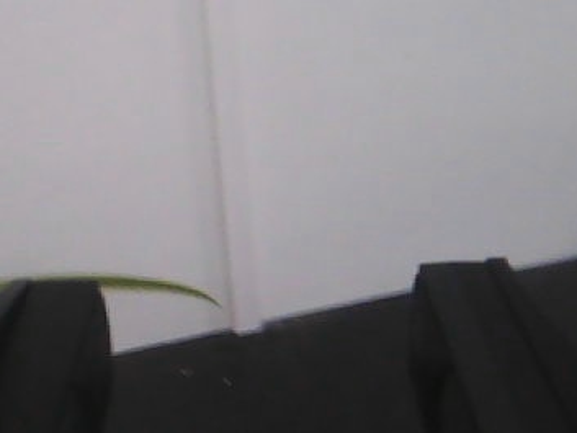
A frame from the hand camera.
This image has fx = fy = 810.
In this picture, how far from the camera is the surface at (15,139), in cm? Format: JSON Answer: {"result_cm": 66.8}
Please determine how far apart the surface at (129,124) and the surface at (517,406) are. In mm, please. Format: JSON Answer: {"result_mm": 629}
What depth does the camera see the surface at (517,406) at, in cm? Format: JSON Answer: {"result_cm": 9.1}
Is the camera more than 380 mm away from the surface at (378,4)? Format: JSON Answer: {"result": true}
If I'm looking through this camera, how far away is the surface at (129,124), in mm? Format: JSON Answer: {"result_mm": 691}
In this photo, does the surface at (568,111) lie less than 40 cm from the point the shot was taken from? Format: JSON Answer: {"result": false}
